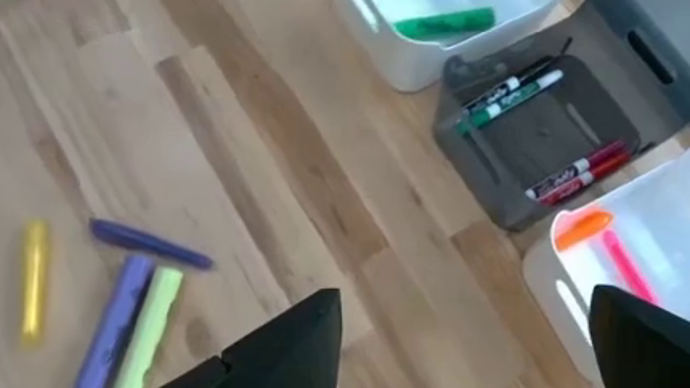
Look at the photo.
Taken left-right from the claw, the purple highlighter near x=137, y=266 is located 21 centimetres left.
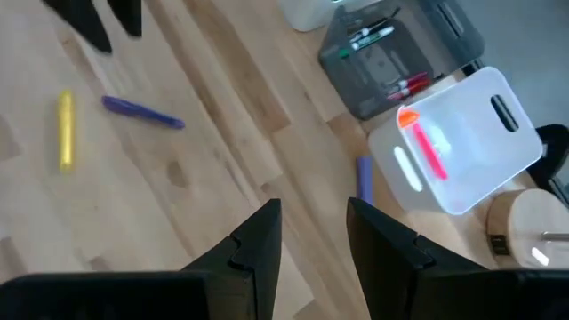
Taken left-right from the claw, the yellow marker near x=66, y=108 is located 24 centimetres left.
